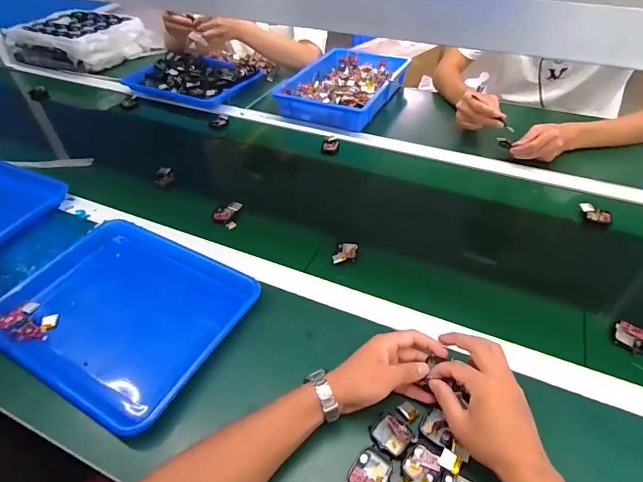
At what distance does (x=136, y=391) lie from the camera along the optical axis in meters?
0.514

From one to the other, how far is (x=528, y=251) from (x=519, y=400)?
502 mm

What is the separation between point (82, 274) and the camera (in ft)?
2.096

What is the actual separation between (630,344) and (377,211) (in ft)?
1.608

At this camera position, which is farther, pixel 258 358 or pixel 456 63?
pixel 456 63

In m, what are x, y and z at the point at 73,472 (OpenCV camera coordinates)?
(-0.330, 0.310, 0.548)

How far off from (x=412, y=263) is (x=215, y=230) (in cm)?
35.0

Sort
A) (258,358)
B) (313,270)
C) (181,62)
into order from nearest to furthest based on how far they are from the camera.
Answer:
(258,358)
(313,270)
(181,62)

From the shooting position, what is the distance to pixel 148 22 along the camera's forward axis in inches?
52.11

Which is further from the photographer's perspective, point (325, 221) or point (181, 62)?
point (181, 62)

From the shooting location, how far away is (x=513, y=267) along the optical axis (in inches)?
32.19

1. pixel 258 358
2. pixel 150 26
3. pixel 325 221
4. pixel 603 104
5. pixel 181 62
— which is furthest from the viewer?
pixel 150 26

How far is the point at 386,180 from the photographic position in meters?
0.852

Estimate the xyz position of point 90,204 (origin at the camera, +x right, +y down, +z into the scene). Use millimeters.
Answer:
(-436, -70, 775)

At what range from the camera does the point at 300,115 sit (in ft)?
3.160

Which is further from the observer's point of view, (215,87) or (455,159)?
(215,87)

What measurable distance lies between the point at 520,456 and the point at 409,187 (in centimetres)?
59.0

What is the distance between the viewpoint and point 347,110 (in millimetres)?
907

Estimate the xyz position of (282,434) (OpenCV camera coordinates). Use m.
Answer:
(-0.039, 0.198, 0.408)

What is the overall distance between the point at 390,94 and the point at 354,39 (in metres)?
1.802

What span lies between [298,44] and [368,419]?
0.999m

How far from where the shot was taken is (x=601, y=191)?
2.487ft

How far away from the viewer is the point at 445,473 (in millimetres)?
410
